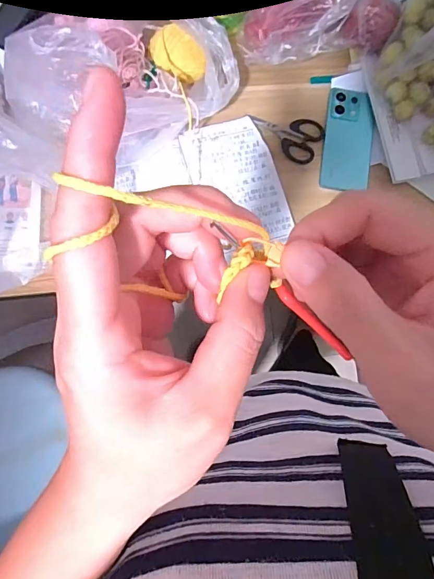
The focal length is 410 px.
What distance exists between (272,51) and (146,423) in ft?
2.004

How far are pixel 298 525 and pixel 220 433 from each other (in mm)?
95

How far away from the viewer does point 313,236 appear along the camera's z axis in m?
0.156

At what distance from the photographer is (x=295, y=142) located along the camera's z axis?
2.036 feet

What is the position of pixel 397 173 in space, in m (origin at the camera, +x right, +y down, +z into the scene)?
(0.272, -0.174, 0.612)

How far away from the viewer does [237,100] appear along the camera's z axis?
62.5 cm

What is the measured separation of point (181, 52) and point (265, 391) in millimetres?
456

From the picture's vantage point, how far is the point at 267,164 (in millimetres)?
604

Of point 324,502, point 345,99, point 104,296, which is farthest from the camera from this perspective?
point 345,99

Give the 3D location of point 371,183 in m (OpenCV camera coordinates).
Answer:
(0.236, -0.162, 0.623)

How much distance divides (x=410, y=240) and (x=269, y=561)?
152 mm

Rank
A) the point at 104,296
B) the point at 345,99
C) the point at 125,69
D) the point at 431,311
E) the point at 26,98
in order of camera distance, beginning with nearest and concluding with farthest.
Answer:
1. the point at 104,296
2. the point at 431,311
3. the point at 26,98
4. the point at 125,69
5. the point at 345,99

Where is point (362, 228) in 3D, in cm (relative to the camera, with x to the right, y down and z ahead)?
(5.5, -2.3, 15.5)

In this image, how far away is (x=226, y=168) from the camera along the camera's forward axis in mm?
593

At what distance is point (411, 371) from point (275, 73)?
2.081 feet

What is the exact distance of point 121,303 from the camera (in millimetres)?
135

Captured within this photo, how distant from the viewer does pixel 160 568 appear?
0.182 meters

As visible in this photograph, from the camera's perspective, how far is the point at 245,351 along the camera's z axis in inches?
5.72

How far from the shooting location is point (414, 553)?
0.177 metres

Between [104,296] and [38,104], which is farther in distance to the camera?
[38,104]

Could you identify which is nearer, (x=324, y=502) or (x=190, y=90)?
(x=324, y=502)

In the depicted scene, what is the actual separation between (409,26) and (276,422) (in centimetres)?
58.2

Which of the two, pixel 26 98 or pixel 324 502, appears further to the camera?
pixel 26 98
